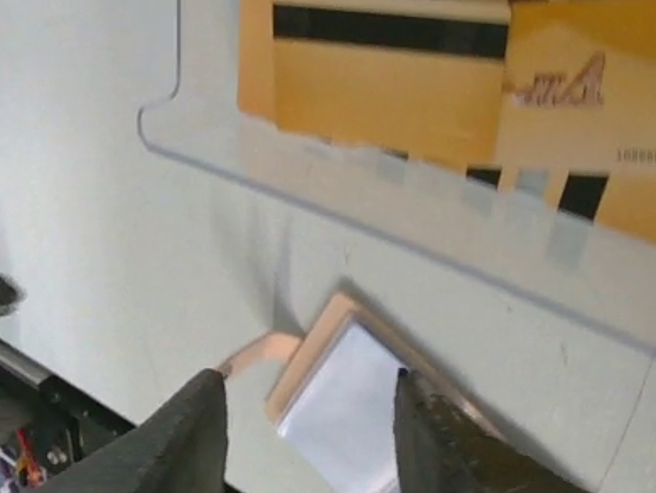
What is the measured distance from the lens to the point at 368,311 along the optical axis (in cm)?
32.5

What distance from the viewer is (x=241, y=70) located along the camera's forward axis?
295mm

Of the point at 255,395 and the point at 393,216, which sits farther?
the point at 255,395

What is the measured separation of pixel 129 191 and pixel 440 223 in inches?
7.21

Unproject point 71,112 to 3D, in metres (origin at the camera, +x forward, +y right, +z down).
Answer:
(0.393, -0.138, -0.072)

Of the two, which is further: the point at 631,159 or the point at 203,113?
the point at 203,113

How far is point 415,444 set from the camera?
0.110 metres

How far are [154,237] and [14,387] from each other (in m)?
0.235

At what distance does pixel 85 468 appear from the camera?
0.296 feet

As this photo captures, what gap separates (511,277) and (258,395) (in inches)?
6.66

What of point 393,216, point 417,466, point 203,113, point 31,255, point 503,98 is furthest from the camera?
point 31,255

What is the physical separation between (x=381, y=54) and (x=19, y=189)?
285 mm

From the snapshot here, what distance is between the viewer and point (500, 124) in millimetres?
252

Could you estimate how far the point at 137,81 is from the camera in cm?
35.5

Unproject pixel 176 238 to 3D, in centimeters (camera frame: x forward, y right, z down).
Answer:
(38.1, -8.0, -0.4)

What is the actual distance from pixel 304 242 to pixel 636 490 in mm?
172

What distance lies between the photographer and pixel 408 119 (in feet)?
0.871

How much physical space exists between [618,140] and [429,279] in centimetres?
9.6

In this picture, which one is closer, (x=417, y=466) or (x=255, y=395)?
(x=417, y=466)

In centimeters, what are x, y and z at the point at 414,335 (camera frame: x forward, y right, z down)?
(31.5, 3.7, 3.9)

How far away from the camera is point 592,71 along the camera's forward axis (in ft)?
0.757

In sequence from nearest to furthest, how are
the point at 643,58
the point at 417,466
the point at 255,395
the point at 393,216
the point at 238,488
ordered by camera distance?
the point at 417,466 < the point at 643,58 < the point at 393,216 < the point at 255,395 < the point at 238,488

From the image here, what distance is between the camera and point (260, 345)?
37.1cm
